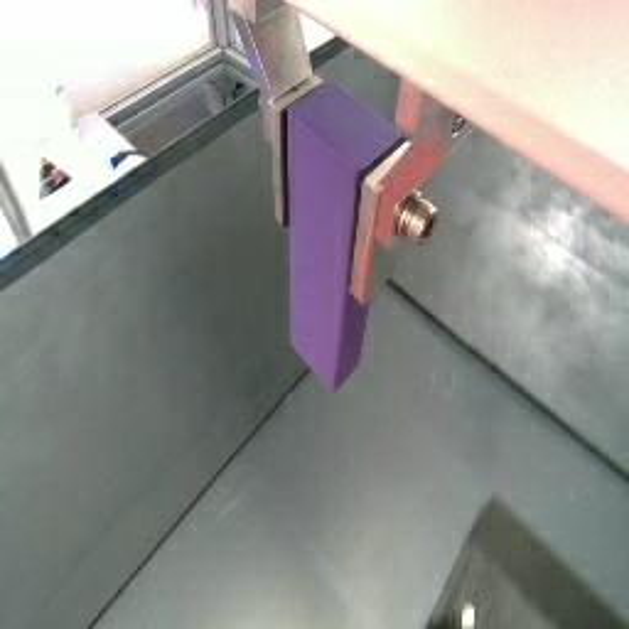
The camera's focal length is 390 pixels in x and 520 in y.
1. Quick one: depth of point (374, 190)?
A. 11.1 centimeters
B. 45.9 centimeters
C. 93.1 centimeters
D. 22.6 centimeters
A
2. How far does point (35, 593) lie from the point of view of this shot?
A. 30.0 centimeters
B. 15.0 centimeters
A
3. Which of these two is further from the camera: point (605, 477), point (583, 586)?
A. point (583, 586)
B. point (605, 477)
B
